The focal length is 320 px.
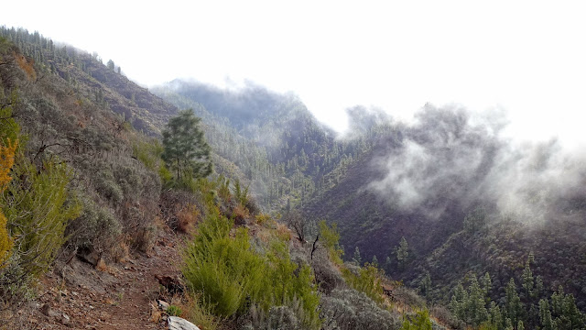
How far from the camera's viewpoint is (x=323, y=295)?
22.2ft

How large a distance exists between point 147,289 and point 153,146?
1363 centimetres

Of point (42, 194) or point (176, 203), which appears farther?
point (176, 203)

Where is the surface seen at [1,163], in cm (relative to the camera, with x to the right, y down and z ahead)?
(-265, -1, 293)

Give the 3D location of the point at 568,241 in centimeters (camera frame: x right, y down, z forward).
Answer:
(6739, 1873, 7888)

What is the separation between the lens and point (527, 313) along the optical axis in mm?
61250

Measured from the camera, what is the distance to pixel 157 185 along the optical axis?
1131 cm

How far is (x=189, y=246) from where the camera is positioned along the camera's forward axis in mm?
6086

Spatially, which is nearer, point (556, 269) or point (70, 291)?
point (70, 291)

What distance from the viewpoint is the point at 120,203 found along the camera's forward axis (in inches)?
313

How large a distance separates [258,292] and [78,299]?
96.0 inches

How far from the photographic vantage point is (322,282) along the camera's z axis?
9078mm

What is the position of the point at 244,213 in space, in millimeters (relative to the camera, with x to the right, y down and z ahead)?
(-2269, 2226, 14914)

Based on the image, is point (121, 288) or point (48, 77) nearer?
point (121, 288)

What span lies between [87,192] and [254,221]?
8.99 m

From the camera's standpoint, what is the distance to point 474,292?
5853cm

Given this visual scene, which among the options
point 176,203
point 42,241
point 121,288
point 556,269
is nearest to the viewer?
point 42,241

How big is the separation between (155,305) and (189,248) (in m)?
1.36

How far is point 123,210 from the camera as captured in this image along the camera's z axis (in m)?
7.71

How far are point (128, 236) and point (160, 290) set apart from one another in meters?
2.30

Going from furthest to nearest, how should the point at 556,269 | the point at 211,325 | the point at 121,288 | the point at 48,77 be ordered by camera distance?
1. the point at 556,269
2. the point at 48,77
3. the point at 121,288
4. the point at 211,325

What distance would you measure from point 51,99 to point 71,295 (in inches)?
495

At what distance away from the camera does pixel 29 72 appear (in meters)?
17.1
